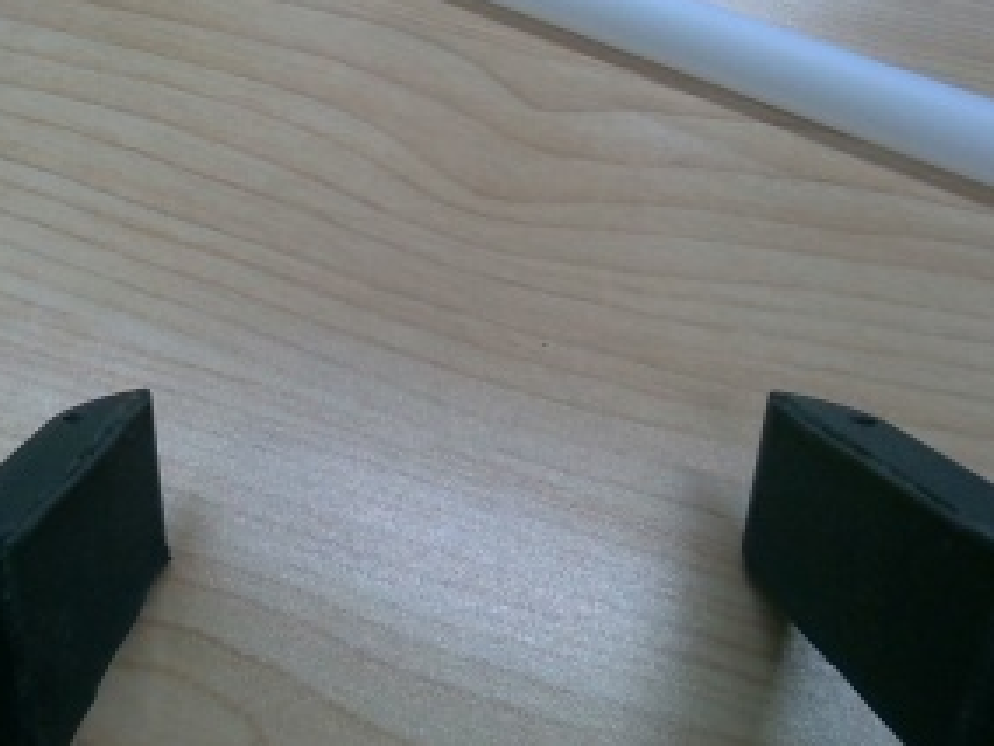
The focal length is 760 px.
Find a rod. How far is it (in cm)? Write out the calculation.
Location: (841, 92)
Opposite edges: (773, 103), (796, 33)
Span in the image = sqrt((796 - 773)^2 + (103 - 33)^2) = 74 px
Physical span: about 1.4 cm
Depth = focal length * physical span / span in the image = 760 * 1.4 / 74 = 14.4 cm
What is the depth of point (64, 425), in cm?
8.0
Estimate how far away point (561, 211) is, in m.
0.13
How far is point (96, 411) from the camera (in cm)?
8.3
